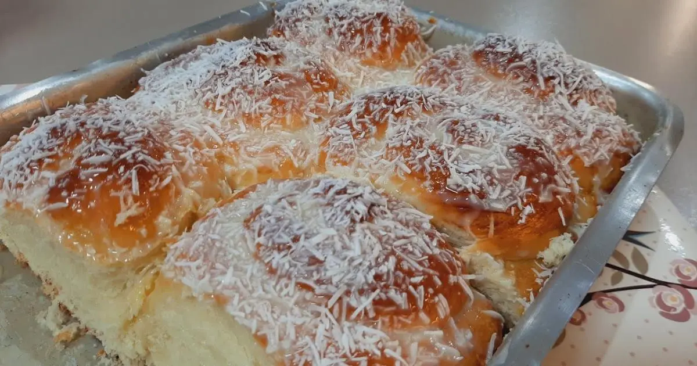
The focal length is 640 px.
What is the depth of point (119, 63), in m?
0.291
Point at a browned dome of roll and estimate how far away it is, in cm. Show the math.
Location: (456, 166)
Edge pixels: (337, 114), (569, 218)
Size in pixels = √((569 − 337)² + (218 − 114)²) = 254 px
Real size ≈ 9.2 cm
Distance from the camera = focal length × real size ÷ size in pixels = 640 × 9.2 ÷ 254 = 23.2 cm
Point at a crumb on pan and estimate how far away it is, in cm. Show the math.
Location: (60, 323)
Edge pixels: (45, 309), (75, 338)
Size in pixels = √((75 − 45)² + (338 − 309)²) = 42 px
Real size ≈ 1.6 cm
Distance from the camera = focal length × real size ÷ size in pixels = 640 × 1.6 ÷ 42 = 24.4 cm
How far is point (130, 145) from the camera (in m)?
0.225
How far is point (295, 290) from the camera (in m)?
0.189
